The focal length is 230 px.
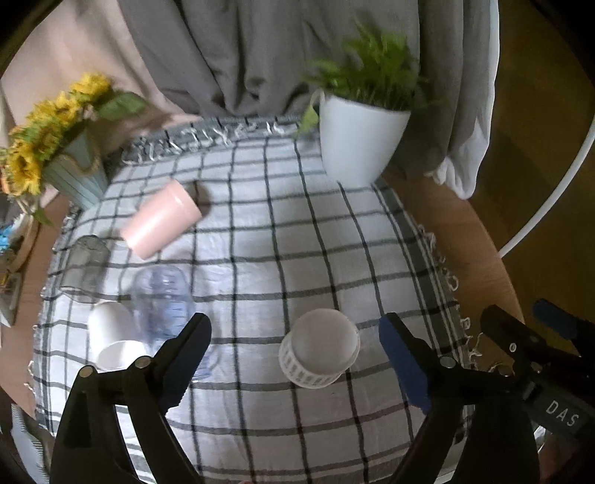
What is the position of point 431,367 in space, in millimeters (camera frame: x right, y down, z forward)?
(50, 42, 65)

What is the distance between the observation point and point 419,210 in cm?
35.9

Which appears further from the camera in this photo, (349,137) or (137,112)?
(137,112)

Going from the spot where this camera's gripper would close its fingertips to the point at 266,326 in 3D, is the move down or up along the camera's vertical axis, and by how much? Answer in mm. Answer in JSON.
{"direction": "down", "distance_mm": 48}

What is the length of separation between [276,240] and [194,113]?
1.265 feet

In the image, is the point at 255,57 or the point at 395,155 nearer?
the point at 255,57

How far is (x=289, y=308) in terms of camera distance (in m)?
0.261

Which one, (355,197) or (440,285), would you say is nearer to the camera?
(440,285)

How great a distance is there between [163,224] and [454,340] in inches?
16.38

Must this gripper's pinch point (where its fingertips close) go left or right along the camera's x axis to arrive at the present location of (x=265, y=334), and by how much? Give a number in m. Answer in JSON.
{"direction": "left", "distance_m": 0.033}

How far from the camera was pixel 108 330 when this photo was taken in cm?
17.2

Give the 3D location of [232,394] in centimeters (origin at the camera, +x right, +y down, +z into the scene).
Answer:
(-6.6, 15.1, 20.5)

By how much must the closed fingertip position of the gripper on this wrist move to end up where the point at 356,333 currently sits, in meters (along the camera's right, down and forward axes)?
(0.046, 0.025, 0.027)

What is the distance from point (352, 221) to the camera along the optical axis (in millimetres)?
331

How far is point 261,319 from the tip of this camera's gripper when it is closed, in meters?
0.134

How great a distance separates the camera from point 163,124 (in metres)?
0.405

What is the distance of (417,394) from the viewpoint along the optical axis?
6.4 centimetres

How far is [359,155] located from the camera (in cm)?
31.3

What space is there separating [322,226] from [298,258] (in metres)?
0.063

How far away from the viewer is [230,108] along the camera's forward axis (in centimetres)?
39.8

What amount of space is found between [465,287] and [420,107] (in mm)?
323

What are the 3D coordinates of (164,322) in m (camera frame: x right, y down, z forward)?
(-0.160, 0.086, 0.239)

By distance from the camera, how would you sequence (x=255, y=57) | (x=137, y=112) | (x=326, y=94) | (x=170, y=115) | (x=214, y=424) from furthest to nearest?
(x=170, y=115) > (x=137, y=112) > (x=255, y=57) > (x=326, y=94) > (x=214, y=424)

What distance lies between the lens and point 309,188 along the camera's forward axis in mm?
365

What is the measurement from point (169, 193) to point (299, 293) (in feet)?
0.697

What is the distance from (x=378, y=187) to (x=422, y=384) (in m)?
0.366

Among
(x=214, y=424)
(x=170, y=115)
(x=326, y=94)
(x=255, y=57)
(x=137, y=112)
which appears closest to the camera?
(x=214, y=424)
